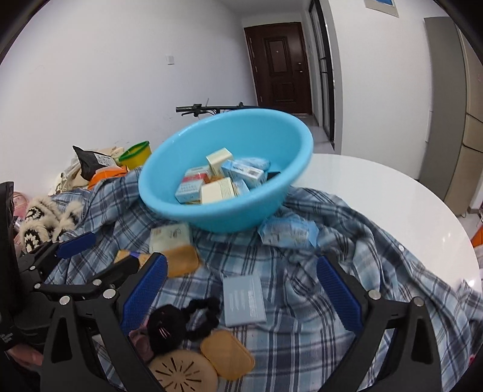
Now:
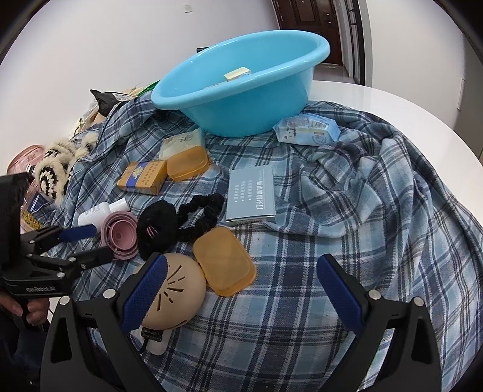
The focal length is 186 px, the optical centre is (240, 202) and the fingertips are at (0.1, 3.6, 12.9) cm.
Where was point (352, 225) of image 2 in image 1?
[328, 321]
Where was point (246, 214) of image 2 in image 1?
[242, 321]
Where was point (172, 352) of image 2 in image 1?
out of view
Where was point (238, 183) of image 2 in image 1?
[232, 291]
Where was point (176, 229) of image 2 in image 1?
[185, 332]
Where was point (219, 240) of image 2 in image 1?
[221, 339]
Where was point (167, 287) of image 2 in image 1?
[185, 378]
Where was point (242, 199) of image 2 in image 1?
[237, 308]
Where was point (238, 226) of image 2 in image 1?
[235, 327]
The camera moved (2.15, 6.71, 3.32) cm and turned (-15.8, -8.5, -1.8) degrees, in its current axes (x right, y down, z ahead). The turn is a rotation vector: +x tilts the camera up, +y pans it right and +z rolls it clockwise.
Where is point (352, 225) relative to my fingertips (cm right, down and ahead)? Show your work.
Match in image 1: (328, 321)
Lens distortion: too large to triangulate
Depth ~ 13.2 cm
Right of the camera ~ 9.2 cm
Down from the camera ~ 1.9 cm
From the fingertips = (right, down, depth) - fingertips = (9.2, 1.9, 13.2) - (0.1, 3.6, 12.9) = (9.1, -1.7, 0.3) cm
If I closed now, would that point be between the fingertips? no
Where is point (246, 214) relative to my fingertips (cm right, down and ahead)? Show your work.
Match in image 1: (242, 321)
Lens distortion: too large to triangulate
Depth ~ 16.7 cm
Right of the camera = (x - centre x) * depth / focal length = (246 - 240) * 16.7 / 186 = 0.5 cm
Down from the camera = (y - centre y) * depth / focal length = (214 - 202) * 16.7 / 186 = 1.1 cm
From the fingertips = (right, down, depth) - fingertips = (0.5, 1.1, 16.7) - (0.1, 3.6, 12.9) = (0.4, -2.5, 3.8) cm
If I closed now, would that point be between the fingertips? no
